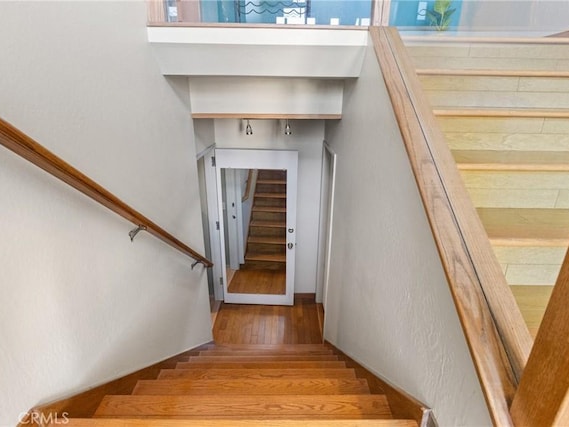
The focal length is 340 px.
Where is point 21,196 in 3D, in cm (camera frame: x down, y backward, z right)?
(-4, -87, -68)

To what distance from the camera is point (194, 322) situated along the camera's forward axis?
8.89ft

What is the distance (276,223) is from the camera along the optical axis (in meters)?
5.04

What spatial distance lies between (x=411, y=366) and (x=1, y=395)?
1.13 m

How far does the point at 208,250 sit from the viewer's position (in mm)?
3884

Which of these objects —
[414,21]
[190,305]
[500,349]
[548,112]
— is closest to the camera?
[500,349]

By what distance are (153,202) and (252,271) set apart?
3073 mm

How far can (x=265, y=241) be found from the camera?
495 centimetres

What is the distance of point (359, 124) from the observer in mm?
1897

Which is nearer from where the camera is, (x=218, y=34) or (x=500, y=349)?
(x=500, y=349)

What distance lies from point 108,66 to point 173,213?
3.27 ft

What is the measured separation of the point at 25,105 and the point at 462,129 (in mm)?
1450

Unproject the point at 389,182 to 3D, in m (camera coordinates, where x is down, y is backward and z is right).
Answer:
(-0.12, -1.31, 0.41)

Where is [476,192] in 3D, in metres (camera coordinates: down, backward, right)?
(-0.07, -1.09, 0.63)

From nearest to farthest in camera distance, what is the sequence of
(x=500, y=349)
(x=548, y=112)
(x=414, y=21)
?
1. (x=500, y=349)
2. (x=548, y=112)
3. (x=414, y=21)

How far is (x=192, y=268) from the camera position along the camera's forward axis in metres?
2.57

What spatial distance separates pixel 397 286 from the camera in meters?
1.21

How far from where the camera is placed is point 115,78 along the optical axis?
1381 millimetres

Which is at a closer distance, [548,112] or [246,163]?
[548,112]

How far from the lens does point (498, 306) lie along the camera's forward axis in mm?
748

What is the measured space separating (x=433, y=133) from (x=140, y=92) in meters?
1.33

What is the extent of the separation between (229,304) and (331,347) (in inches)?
65.8

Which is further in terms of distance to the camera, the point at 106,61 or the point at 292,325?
the point at 292,325
